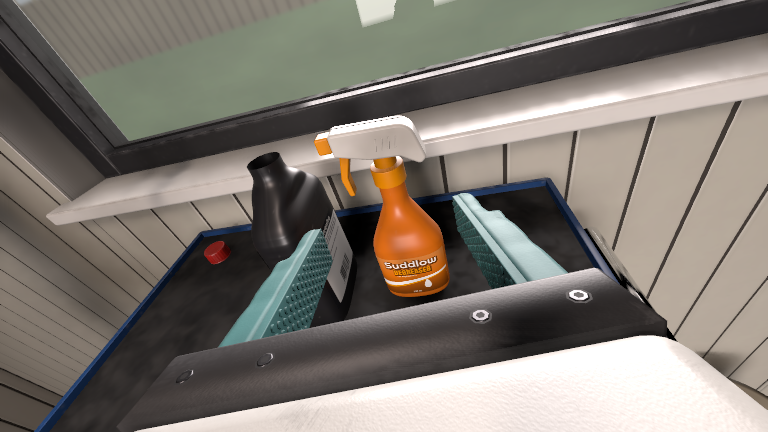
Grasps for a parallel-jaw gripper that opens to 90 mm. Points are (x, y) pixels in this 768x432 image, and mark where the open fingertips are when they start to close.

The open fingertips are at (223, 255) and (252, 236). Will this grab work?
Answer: No

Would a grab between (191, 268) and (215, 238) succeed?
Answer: No

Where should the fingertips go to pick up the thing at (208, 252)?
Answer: [[204, 265], [234, 244]]

